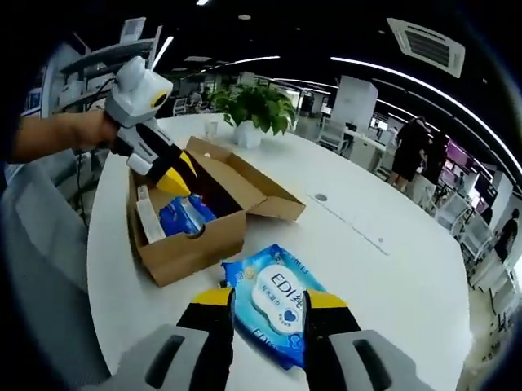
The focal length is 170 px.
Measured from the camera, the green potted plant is 598 mm away.
